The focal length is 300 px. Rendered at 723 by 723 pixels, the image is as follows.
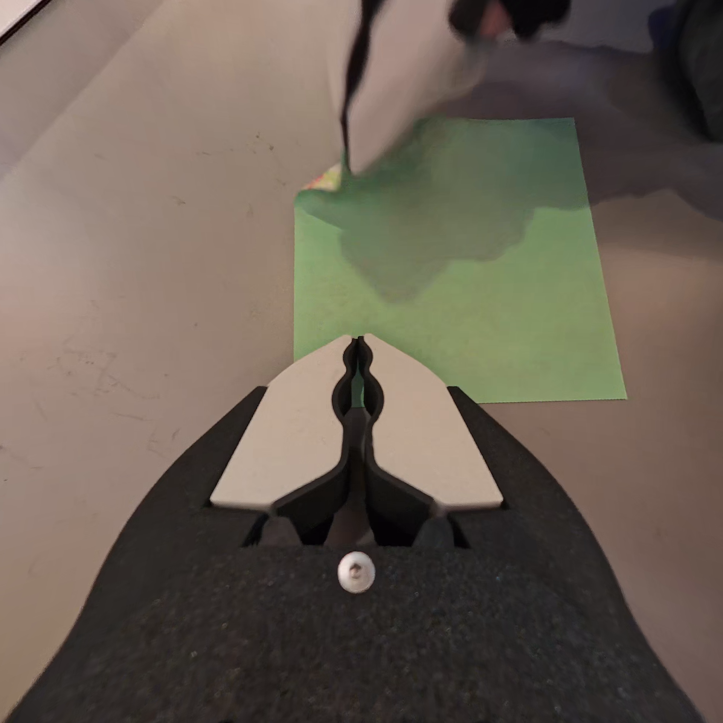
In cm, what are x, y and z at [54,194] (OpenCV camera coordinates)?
(-16.5, -9.0, 16.3)

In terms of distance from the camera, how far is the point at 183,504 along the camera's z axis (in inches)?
2.47

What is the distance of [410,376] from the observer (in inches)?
3.91

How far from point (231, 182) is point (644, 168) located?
0.721ft

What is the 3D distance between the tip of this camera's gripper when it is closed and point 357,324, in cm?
1.0

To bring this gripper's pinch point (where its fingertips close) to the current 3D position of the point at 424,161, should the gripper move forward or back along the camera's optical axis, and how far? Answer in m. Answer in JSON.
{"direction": "forward", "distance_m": 0.020}

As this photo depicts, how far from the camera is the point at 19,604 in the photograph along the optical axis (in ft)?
0.42

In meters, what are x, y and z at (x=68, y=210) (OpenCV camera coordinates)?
(-0.155, -0.080, 0.161)

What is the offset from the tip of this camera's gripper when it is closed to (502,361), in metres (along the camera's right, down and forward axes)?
(0.068, 0.010, 0.001)

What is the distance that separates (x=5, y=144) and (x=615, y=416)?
1.139 feet

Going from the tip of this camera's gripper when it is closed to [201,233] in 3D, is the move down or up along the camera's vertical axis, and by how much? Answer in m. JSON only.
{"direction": "up", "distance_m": 0.057}

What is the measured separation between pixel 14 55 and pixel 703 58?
15.08 inches

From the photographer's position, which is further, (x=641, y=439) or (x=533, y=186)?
(x=533, y=186)

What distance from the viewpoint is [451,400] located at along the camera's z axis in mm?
90

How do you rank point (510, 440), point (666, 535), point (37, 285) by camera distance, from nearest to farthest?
point (510, 440)
point (666, 535)
point (37, 285)

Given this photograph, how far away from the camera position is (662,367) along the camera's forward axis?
0.466ft

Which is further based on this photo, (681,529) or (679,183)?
(679,183)

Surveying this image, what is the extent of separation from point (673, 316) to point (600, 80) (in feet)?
0.46

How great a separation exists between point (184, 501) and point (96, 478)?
4.43 inches

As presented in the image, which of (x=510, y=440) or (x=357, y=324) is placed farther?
(x=357, y=324)

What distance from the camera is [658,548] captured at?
128 mm

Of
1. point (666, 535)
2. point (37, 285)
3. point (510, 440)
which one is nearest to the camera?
point (510, 440)

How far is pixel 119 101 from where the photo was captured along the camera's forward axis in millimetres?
173

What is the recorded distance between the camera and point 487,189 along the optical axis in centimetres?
16.0

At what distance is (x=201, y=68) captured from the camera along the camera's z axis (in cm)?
17.6

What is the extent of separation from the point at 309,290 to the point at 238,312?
0.121ft

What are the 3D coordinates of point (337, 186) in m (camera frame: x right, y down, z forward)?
(-0.013, -0.093, 0.162)
